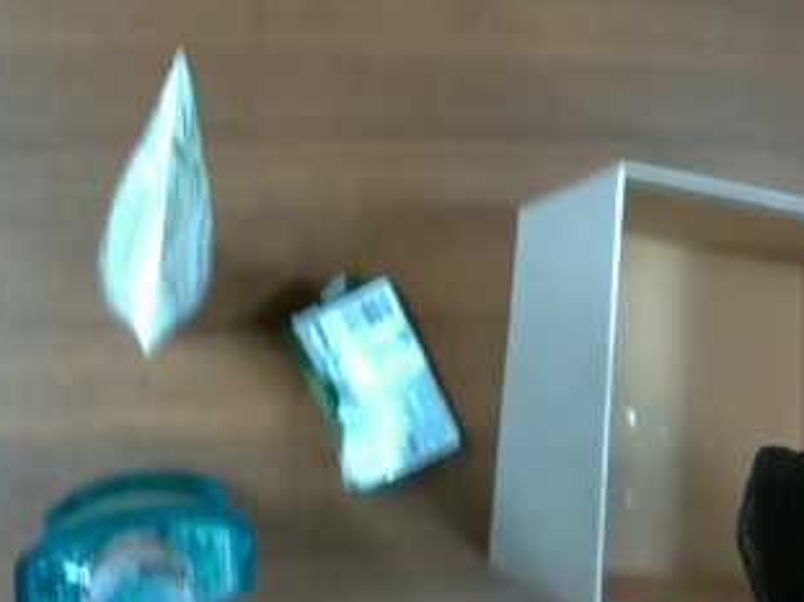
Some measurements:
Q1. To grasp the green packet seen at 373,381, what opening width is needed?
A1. 0.053 meters

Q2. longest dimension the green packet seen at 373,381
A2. 0.093 meters

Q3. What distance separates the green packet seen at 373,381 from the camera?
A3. 0.394 meters

